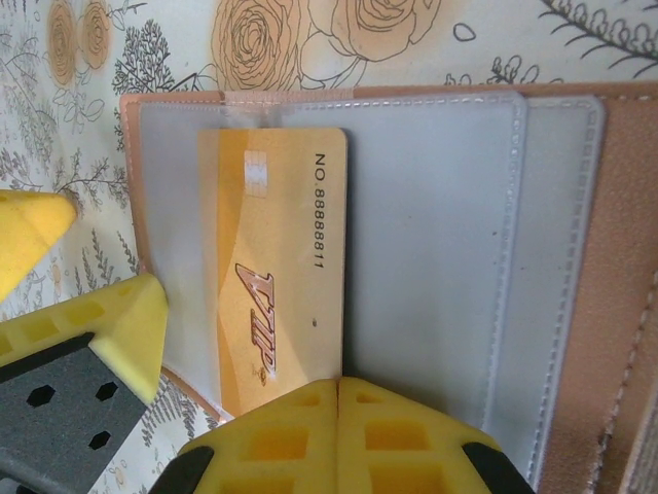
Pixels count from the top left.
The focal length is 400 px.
(1) What is the true 3D distance from the card holder at (452, 257) to the point at (354, 75) in centimetres? Just the number.
Solution: 4.6
(2) Please tell me the depth of the card holder at (452, 257) as seen from the camera. Answer in centimetres. Just the number.
Solution: 7.5
(3) Depth of the point at (423, 301) from the viewer in centimetres? Just the number.
Solution: 8.0
(4) Can you tell me whether the point at (101, 277) or the point at (502, 20) is closer to the camera?
Solution: point at (502, 20)
(5) Does the point at (560, 319) or the point at (354, 75) sit farther from the camera?
Solution: point at (354, 75)
(6) In this picture, how far from the camera is the point at (354, 23) in centimetres? Just the number.
Solution: 8.7
